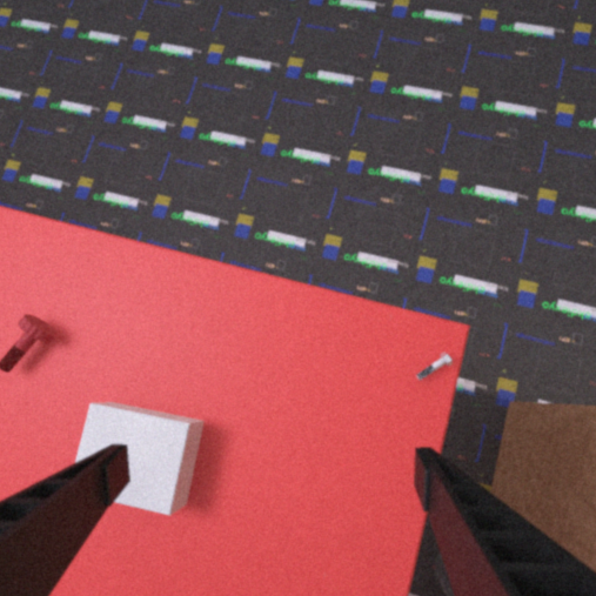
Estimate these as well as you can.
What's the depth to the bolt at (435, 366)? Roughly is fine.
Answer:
33 centimeters.
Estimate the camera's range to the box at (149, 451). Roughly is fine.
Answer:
32 centimeters.
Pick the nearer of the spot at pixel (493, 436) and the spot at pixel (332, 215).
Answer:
The spot at pixel (493, 436).
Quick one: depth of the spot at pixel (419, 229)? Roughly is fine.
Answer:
116 centimeters.
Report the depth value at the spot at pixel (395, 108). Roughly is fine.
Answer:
124 centimeters.
